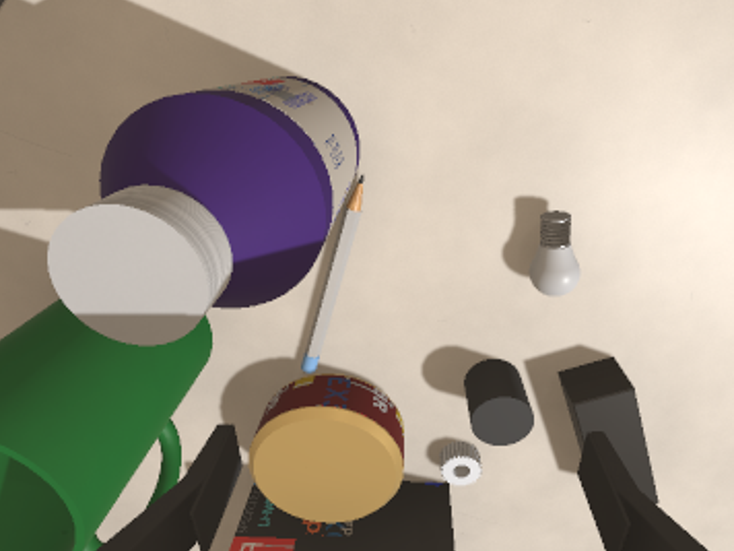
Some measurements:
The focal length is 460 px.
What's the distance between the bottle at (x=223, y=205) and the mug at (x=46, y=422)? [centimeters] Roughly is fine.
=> 12 cm
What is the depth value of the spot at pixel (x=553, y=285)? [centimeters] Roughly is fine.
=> 21 cm
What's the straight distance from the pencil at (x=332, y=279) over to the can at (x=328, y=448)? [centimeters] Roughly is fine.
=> 9 cm
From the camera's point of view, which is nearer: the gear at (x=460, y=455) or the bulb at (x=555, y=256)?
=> the bulb
